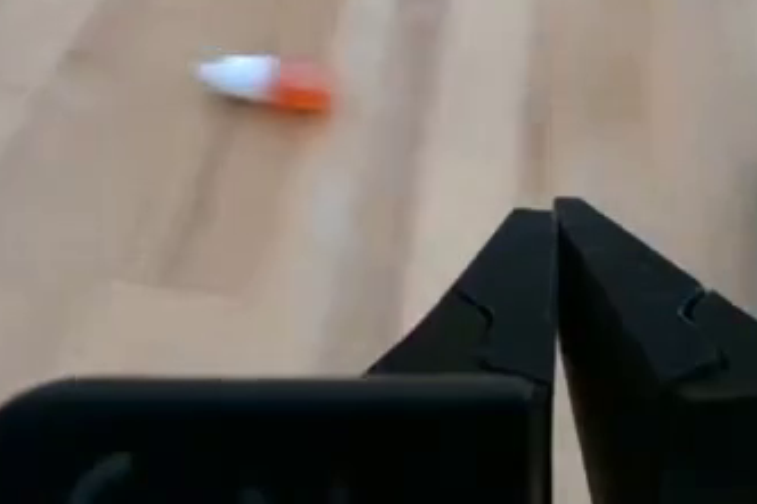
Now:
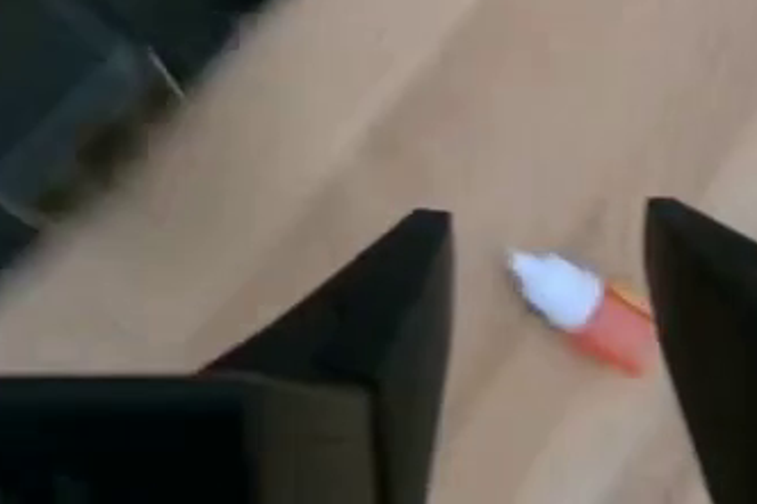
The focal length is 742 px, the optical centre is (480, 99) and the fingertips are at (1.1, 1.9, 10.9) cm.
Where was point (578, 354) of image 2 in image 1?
[280, 116]
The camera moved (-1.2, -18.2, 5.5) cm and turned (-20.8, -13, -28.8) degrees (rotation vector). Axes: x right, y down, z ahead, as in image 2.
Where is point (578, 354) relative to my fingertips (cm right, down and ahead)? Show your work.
In image 1: (280, 116)
Lens distortion: small
With the camera's turn undone = (280, 116) rotated by (20.8, 13, 28.8) degrees = (526, -212)
Shift in y = -212 - 354 = -566 px
Pixels from centre = -212 - 99 = -311 px
Depth = (focal length * move down - pixels from centre * move ahead) / shift = (742 * (-18.2) - (-311) * 5.5) / (-566) = (-13504.4 - (-1710.5)) / (-566) = -11793.9 / (-566) = 20.8 cm
Right of the camera = (x - centre x) * depth / focal length = (578 - 480) * 20.8 / 742 = 2.7 cm
Down from the camera = (y - centre y) * depth / focal length = (354 - 99) * 20.8 / 742 = 7.1 cm
Offset = (right, down, depth) - fingertips = (2.7, 7.1, 20.8) - (1.1, 1.9, 10.9) = (1.6, 5.2, 9.9) cm
Between the fingers? no
